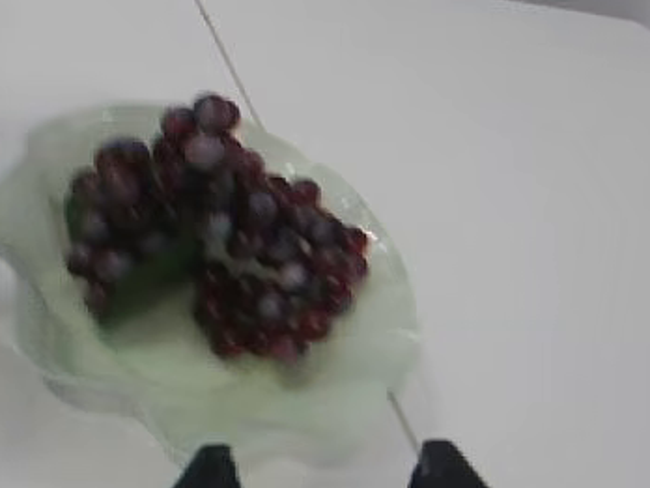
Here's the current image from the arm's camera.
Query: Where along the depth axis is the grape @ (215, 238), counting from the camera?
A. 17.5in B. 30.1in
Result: A
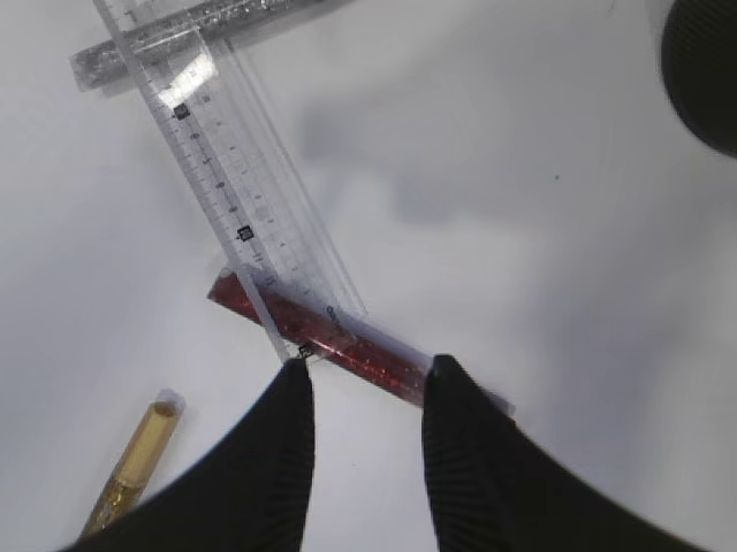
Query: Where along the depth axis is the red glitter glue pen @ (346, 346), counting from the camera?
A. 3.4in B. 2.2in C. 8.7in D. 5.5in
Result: C
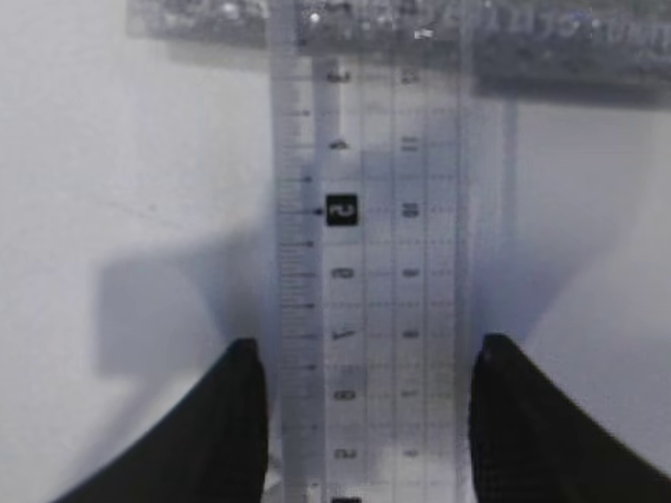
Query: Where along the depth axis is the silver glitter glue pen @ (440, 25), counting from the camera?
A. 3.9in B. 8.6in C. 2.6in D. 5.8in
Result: A
